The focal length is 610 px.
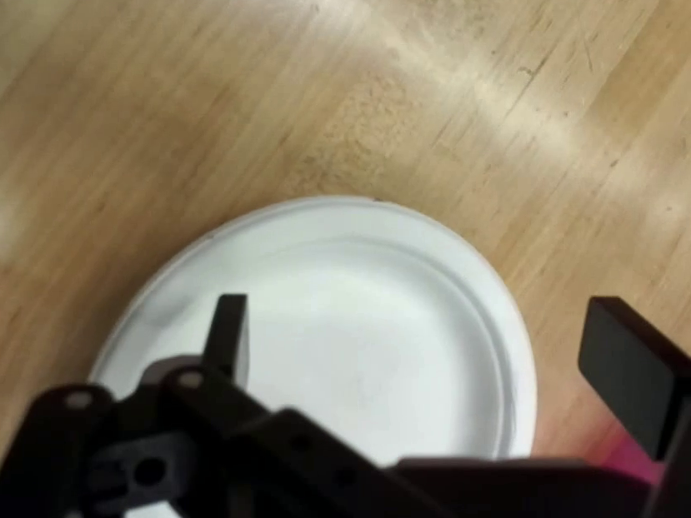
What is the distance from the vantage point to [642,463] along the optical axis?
0.270m

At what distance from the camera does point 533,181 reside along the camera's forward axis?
22.5cm

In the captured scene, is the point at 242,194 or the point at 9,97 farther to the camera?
the point at 242,194

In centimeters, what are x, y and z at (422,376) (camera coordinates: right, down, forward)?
(2.6, 4.0, 21.0)

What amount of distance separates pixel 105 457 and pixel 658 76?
0.234m

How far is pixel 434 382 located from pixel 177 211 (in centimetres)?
10.4

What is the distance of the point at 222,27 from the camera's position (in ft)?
0.562

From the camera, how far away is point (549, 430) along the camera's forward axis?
0.832 feet

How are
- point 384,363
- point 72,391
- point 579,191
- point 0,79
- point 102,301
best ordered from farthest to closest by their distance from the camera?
point 579,191 > point 384,363 > point 102,301 > point 0,79 > point 72,391

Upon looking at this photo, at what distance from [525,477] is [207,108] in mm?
129

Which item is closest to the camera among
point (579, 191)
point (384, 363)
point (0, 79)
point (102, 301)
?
point (0, 79)

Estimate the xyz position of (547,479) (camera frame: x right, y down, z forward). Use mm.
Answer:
(30, 33, 94)

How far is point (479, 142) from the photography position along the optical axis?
0.212 meters

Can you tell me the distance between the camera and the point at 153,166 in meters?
0.171

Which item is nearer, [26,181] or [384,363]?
[26,181]

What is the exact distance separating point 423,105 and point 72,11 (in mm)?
108

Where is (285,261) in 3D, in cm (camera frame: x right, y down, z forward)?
(-1.8, 0.1, 18.1)

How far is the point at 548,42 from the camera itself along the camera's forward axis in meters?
0.216

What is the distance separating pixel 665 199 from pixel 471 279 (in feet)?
0.353

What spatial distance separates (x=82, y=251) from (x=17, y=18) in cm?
6.3

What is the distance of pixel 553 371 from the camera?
0.248 metres

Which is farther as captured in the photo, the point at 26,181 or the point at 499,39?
the point at 499,39

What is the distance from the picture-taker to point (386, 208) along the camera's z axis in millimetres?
183
